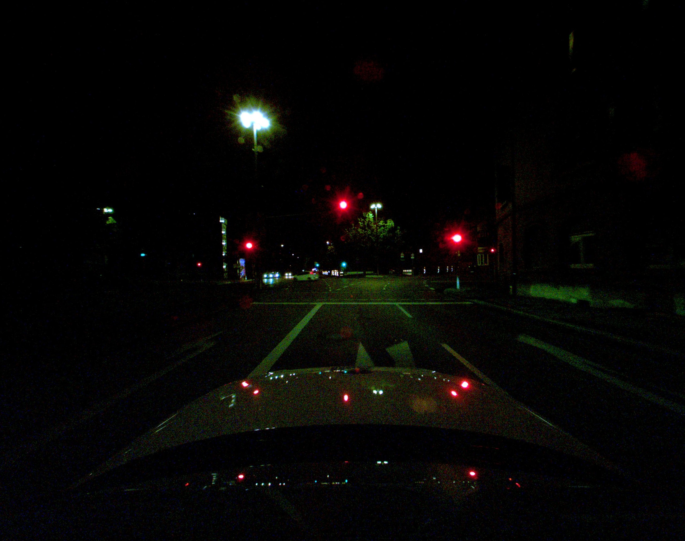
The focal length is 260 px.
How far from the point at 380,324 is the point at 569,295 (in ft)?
23.6

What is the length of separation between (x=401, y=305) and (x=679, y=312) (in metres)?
7.19

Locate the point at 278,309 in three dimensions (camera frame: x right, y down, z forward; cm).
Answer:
(-272, 157, 1012)

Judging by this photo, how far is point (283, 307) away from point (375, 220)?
43042 millimetres

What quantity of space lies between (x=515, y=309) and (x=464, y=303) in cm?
246

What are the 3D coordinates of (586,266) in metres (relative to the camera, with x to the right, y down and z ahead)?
(8.06, -0.08, 8.63)

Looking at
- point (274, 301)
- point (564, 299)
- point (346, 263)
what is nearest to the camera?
point (564, 299)

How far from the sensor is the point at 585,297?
840cm

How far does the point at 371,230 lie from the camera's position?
49062mm

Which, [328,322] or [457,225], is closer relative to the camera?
[328,322]

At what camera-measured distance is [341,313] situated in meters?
8.84

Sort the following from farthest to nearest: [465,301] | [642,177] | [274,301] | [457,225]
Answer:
[457,225]
[274,301]
[465,301]
[642,177]

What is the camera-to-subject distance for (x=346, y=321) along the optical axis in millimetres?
7514

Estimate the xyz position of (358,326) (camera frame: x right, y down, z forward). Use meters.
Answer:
(0.30, 1.53, 6.91)

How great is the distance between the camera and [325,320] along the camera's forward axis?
25.4 ft

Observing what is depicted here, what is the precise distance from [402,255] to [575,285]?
37.4 m

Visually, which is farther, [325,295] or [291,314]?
[325,295]

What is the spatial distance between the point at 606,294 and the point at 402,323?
634 centimetres

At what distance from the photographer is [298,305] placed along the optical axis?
11065 millimetres

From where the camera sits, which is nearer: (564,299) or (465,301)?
(564,299)

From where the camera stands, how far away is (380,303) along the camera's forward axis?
438 inches

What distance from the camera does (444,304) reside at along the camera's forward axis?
35.0 feet

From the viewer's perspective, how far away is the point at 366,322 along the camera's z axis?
23.9 feet
